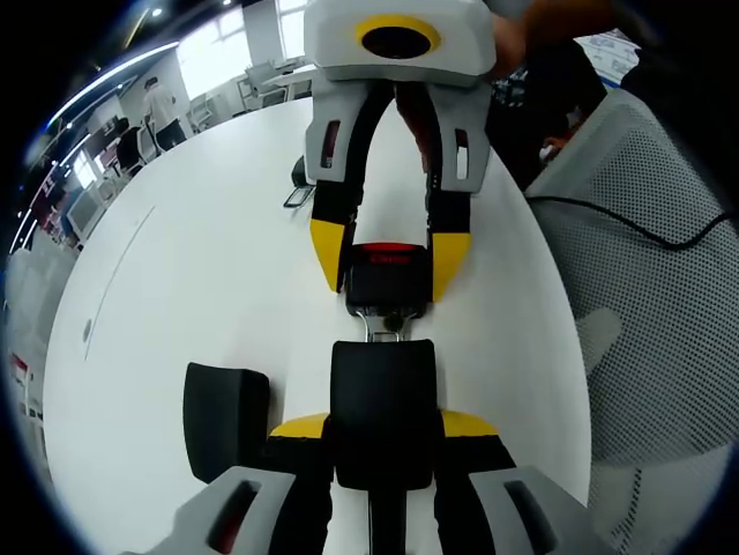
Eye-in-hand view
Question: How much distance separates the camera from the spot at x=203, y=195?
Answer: The spot at x=203, y=195 appears at a camera distance of 24.6 cm.

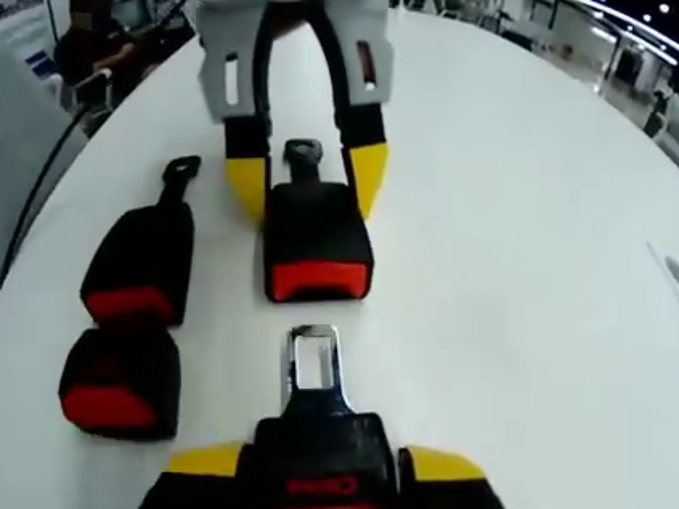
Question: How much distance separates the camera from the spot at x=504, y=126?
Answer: The spot at x=504, y=126 appears at a camera distance of 36.2 cm.

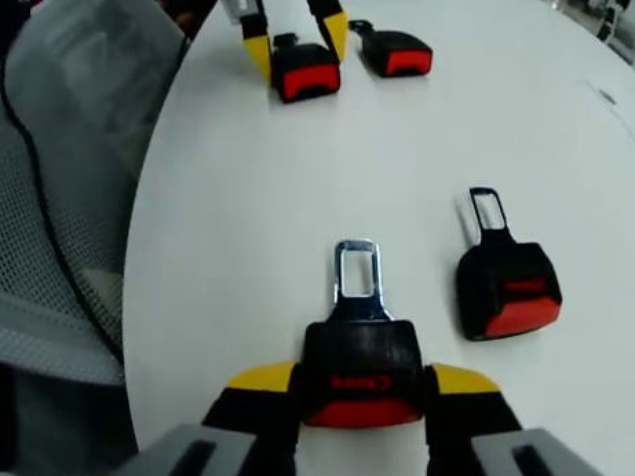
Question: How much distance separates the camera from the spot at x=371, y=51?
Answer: The spot at x=371, y=51 appears at a camera distance of 23.6 cm.

